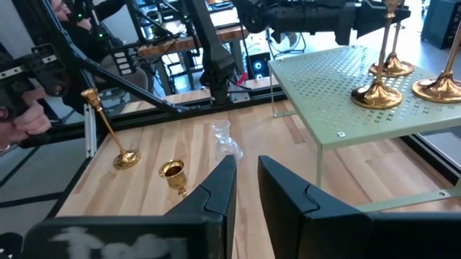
Operator: Is the tall gold candlestick seen at (397, 68) located at the right of the gripper, in this picture? (yes/no)
Robot: yes
Operator: How far sideways, vertically and forward or back is the short gold candlestick seen at (171, 169) from the tool tip? Answer in meters. Use signs: + is left and down and forward.
Robot: (0.083, 0.098, 0.164)
Operator: I want to know the distance between the gripper fingertips and the matt pale-green perforated metal stand seen at (319, 75). Answer in meters.
Robot: 0.389
Operator: From the fingertips, how far forward (along the gripper axis) is the tall gold candlestick seen at (397, 68)? Answer in meters.
Robot: 0.305
